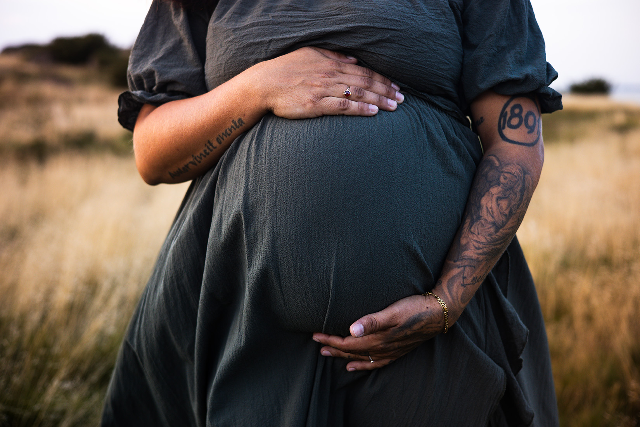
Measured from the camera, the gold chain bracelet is 585 millimetres away.
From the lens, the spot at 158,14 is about 729 millimetres away.
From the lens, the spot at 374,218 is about 564 millimetres away.
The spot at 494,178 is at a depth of 613 millimetres.
